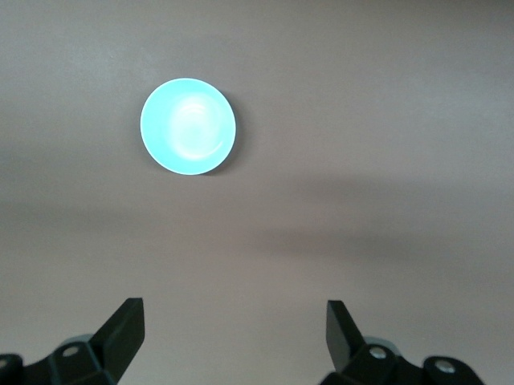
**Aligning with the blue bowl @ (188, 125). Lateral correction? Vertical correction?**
83 mm to the left, 122 mm up.

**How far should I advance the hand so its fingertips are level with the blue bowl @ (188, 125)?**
278 mm.

